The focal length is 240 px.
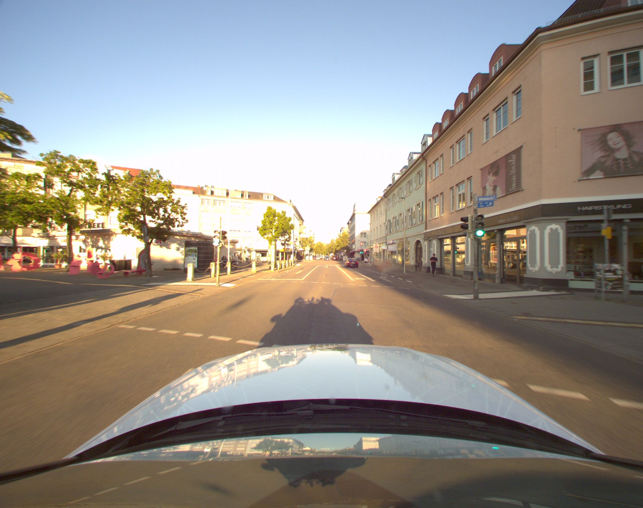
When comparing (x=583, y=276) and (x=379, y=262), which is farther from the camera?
(x=379, y=262)

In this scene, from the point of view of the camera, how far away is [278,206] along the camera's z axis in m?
68.6

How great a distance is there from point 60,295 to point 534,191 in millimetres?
19723

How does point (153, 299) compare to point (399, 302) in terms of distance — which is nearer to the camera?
point (399, 302)

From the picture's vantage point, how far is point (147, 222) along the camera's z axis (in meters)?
18.1

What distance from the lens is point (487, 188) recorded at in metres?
14.0

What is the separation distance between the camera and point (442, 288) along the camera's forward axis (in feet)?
39.0

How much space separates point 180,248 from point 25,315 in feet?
67.6

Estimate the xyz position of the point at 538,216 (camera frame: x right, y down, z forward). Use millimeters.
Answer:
(9301, -1536, 10522)

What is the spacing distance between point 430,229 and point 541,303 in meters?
14.5

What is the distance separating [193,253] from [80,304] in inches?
509

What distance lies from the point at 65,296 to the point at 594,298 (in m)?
18.9

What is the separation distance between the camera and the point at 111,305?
7.57 meters

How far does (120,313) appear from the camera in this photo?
6.70 meters

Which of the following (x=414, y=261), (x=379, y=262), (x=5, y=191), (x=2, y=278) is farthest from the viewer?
(x=379, y=262)

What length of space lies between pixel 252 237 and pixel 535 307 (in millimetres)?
64066

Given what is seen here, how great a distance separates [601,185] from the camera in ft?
32.2

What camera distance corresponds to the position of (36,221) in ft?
64.4

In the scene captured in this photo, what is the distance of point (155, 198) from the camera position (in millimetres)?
17807

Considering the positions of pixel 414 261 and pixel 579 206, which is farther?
pixel 414 261

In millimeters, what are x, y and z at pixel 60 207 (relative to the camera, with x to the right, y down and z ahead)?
(-22460, -3764, 20374)

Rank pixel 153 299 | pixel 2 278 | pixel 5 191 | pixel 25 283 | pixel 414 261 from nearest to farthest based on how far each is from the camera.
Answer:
pixel 5 191 → pixel 153 299 → pixel 25 283 → pixel 2 278 → pixel 414 261

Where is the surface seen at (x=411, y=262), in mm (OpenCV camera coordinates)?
(9553, 1120, 26880)
